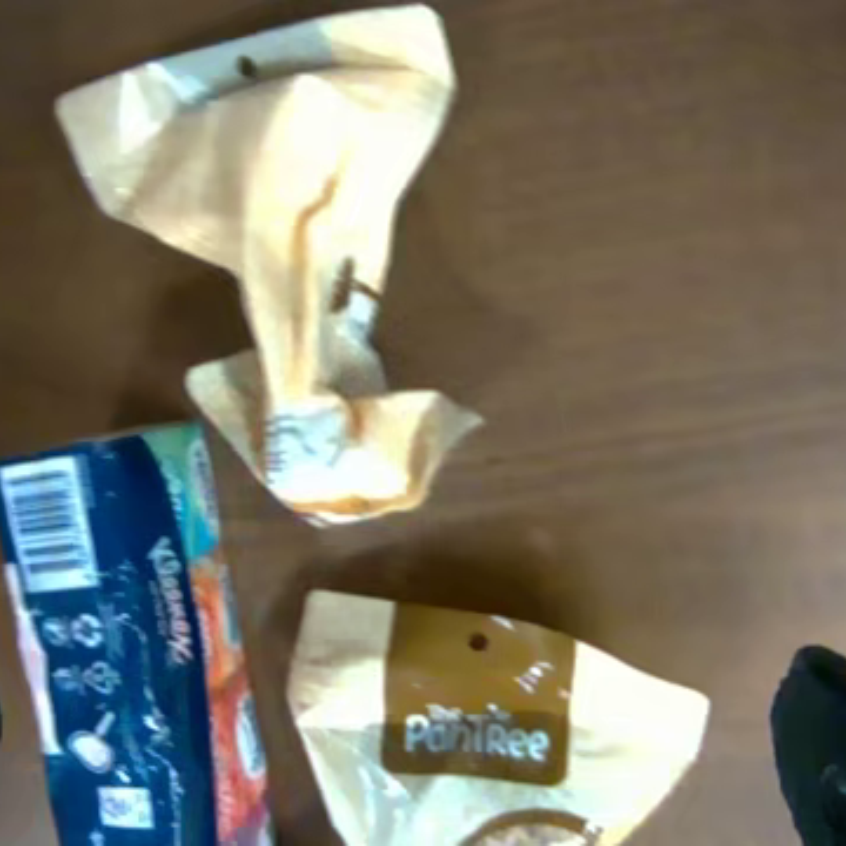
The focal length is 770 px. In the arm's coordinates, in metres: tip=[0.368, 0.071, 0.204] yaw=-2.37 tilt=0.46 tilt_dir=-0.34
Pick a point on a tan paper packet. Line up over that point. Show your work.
Tan paper packet: at (492, 739)
Spot straight below the gripper: (521, 487)
Error right in the image ≈ -0.007 m
Error up in the image ≈ -0.090 m
Image right, in the arm's axes = (cos(yaw), sin(yaw)) = (cos(-2.37), sin(-2.37)) = (-0.717, -0.697)
Image up, in the arm's axes = (-sin(yaw), cos(yaw)) = (0.697, -0.717)
Move = error right · image right + error up · image up = -0.007 · (-0.717, -0.697) + (-0.090) · (0.697, -0.717) = (-0.058, 0.069) m
Target = tip + move = (0.368, 0.071) + (-0.058, 0.069) = (0.310, 0.140) m
Length of the move = √((-0.058)² + 0.069²) = 0.090 m
Lined up already (within 0.02 m)? 0.090 ≥ 0.02, so no
